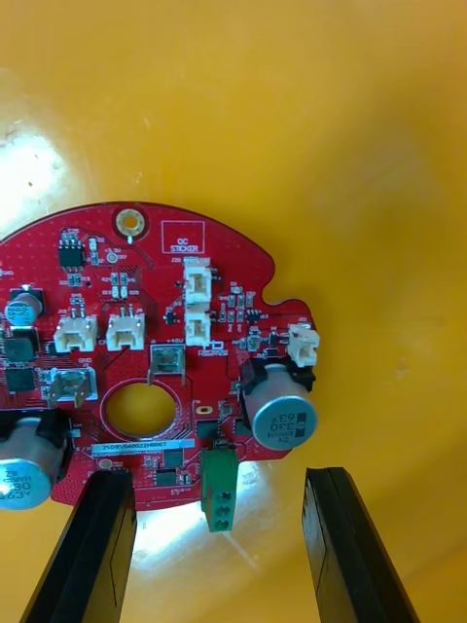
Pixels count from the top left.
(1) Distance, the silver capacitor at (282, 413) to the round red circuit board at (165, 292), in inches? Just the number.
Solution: 1.5
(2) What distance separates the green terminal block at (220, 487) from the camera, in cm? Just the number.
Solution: 10.2
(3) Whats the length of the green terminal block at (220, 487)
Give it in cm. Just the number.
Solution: 2.5
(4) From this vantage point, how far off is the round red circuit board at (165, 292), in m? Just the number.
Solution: 0.090
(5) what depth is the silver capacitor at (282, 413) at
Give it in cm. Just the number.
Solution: 8.7
